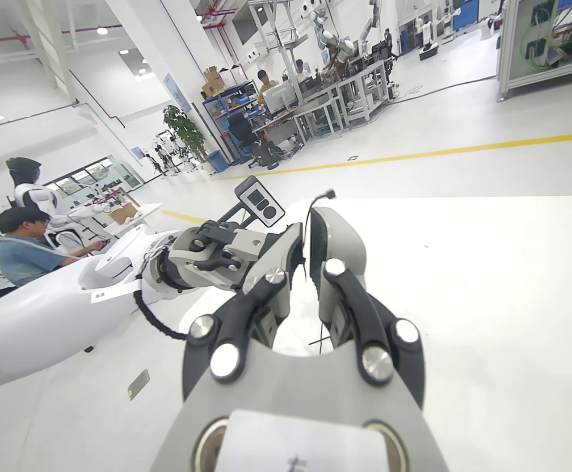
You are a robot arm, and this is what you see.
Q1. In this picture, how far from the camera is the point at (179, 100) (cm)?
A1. 447.6 centimetres

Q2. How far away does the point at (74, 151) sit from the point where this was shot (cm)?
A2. 490.9 centimetres

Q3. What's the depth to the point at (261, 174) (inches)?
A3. 150.5 inches

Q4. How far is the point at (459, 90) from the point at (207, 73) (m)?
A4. 4.714 metres

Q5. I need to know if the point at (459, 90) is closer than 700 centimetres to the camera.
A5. yes

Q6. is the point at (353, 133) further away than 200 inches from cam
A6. no

